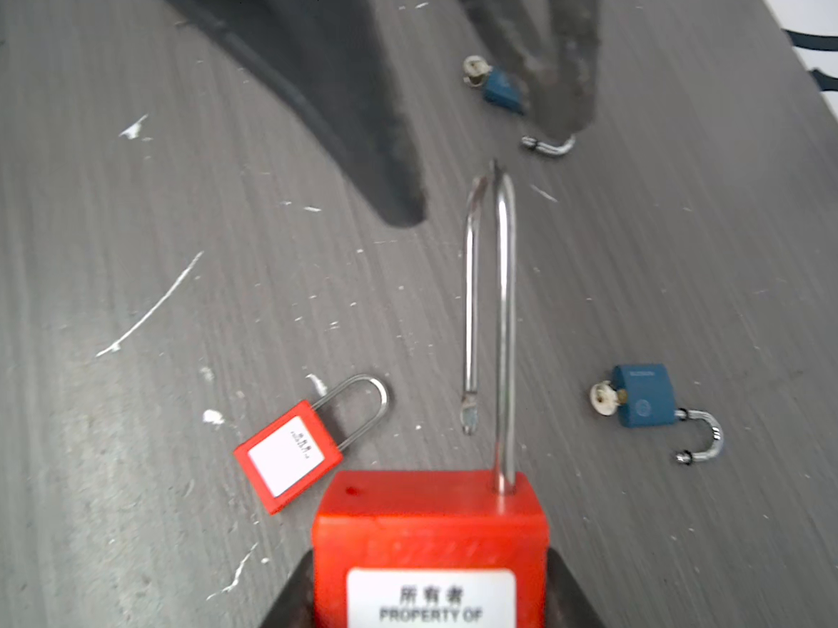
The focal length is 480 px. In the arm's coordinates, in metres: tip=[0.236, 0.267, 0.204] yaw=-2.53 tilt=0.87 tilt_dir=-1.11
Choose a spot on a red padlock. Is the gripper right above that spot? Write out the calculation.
Red padlock: pixel (429, 545)
Where the gripper would land: (424, 570)
Offset right in the image: about -0.003 m
Offset up in the image: about 0.006 m
Image right, in the arm's axes = (cos(yaw), sin(yaw)) = (cos(-2.53), sin(-2.53)) = (-0.819, -0.574)
Image up, in the arm's axes = (-sin(yaw), cos(yaw)) = (0.574, -0.819)
Move = offset right * image right + offset up * image up = -0.003 * (-0.819, -0.574) + 0.006 * (0.574, -0.819) = (0.006, -0.003) m
Target = tip + move = (0.236, 0.267) + (0.006, -0.003) = (0.242, 0.264) m
Distance to move = sqrt(0.006^2 + (-0.003)^2) = 0.007 m
Lined up (within 0.02 m)? 0.007 < 0.02, so yes
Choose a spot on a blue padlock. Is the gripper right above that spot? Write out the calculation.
Blue padlock: pixel (634, 393)
Where the gripper would land: (424, 570)
Offset right in the image: about 0.171 m
Offset up in the image: about 0.075 m
Image right, in the arm's axes = (cos(yaw), sin(yaw)) = (cos(-2.53), sin(-2.53)) = (-0.819, -0.574)
Image up, in the arm's axes = (-sin(yaw), cos(yaw)) = (0.574, -0.819)
Move = offset right * image right + offset up * image up = 0.171 * (-0.819, -0.574) + 0.075 * (0.574, -0.819) = (-0.097, -0.160) m
Target = tip + move = (0.236, 0.267) + (-0.097, -0.160) = (0.139, 0.107) m
Distance to move = sqrt((-0.097)^2 + (-0.160)^2) = 0.187 m
Lined up (within 0.02 m)? 0.187 >= 0.02, so no
